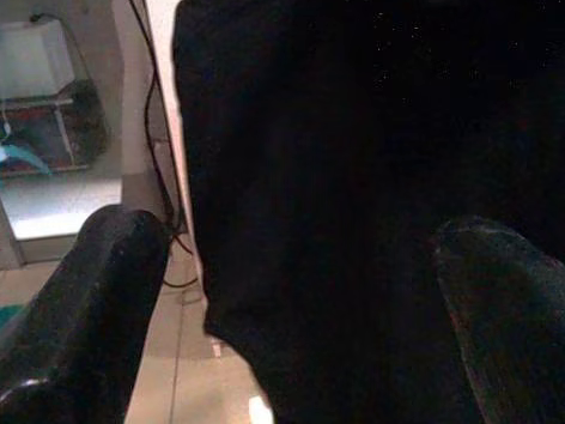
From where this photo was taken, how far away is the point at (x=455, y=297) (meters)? 0.096
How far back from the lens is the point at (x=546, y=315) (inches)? 2.8
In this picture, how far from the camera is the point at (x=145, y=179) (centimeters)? 98.2
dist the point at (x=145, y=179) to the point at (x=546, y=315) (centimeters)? 96.8
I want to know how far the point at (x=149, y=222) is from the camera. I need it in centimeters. 9.1
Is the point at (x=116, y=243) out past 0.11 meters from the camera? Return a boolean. False
